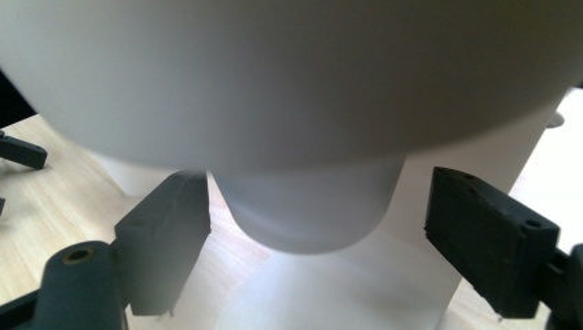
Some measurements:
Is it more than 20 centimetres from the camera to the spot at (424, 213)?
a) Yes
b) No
b)
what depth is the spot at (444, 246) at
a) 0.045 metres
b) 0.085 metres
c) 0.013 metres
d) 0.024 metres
b)
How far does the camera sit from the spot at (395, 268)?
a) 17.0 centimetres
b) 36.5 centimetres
a)
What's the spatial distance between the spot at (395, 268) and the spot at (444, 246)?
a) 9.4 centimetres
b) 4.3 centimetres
a)
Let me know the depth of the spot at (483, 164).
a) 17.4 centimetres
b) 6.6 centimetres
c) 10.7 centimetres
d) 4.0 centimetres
c)
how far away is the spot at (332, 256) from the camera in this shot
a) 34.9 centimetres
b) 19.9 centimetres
b)
